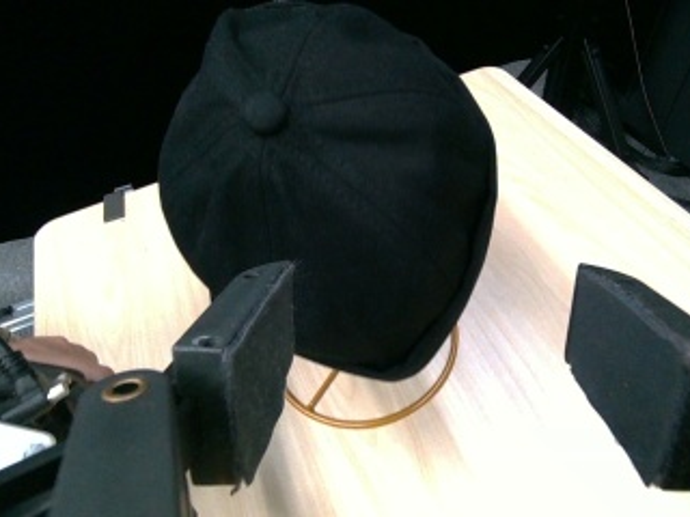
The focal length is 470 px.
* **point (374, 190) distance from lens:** 7 inches
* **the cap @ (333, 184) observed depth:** 7 inches
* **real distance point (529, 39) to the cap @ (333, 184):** 62 inches
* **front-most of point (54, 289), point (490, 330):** point (490, 330)
